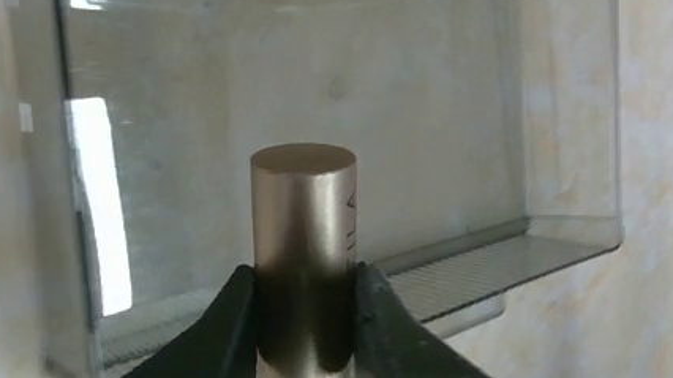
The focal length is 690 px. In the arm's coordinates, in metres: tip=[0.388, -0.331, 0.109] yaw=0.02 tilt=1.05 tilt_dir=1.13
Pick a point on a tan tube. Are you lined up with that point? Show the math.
Tan tube: pixel (304, 173)
Going straight down, the gripper lands at: (138, 257)
Error right in the picture: about -0.016 m, after correcting for the viewing angle (in raw pixels, the point is right of the landing spot)
Error up in the picture: about 0.022 m
Picture right, in the arm's axes = (cos(yaw), sin(yaw)) = (cos(0.02), sin(0.02)) = (1.000, 0.020)
Picture up, in the arm's axes = (-sin(yaw), cos(yaw)) = (-0.020, 1.000)
Move = error right * picture right + error up * picture up = -0.016 * (1.000, 0.020) + 0.022 * (-0.020, 1.000) = (-0.016, 0.022) m
Target = tip + move = (0.388, -0.331) + (-0.016, 0.022) = (0.372, -0.309) m
Distance to move = sqrt((-0.016)^2 + 0.022^2) = 0.027 m
Lined up (within 0.02 m)? 0.027 >= 0.02, so no
